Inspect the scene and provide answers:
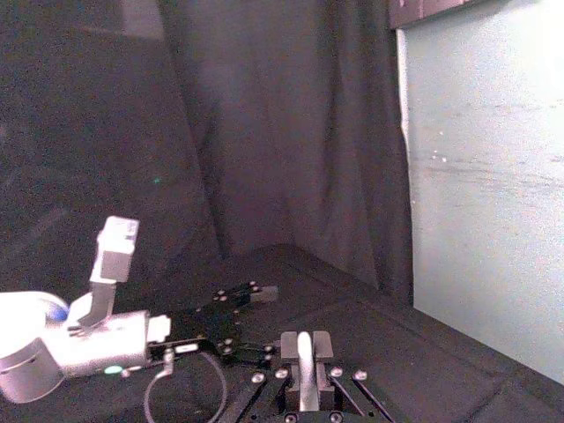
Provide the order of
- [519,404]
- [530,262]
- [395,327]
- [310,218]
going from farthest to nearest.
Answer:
1. [310,218]
2. [530,262]
3. [395,327]
4. [519,404]

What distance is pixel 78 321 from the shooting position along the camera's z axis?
0.326 metres

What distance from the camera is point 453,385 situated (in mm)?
403

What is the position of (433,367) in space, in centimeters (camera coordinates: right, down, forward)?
(19.1, 19.6, 43.3)

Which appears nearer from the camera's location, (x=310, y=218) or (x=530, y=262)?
(x=530, y=262)

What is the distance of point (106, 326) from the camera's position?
35.0 centimetres

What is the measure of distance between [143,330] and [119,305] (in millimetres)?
440

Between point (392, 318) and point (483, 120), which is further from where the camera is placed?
point (483, 120)

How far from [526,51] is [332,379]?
27.38 inches

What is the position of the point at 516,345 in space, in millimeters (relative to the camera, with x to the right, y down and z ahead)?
(506, 286, 739)

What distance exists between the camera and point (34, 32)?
2.022 feet

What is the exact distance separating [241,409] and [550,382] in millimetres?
436

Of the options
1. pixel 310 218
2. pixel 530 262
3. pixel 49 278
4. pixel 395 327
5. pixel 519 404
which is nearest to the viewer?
pixel 519 404

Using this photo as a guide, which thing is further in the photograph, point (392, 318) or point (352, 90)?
point (352, 90)

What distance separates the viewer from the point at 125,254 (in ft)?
0.913

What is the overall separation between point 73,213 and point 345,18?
28.36 inches

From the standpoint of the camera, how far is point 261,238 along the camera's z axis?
899mm

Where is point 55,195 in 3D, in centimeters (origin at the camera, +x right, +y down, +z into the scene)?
(-45.3, -3.4, 69.2)

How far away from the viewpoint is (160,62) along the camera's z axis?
0.698 meters

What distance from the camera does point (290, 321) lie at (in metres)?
0.572

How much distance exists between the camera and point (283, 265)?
0.781 meters

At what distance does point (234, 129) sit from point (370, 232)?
43.7 cm

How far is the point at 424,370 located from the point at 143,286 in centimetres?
62.1
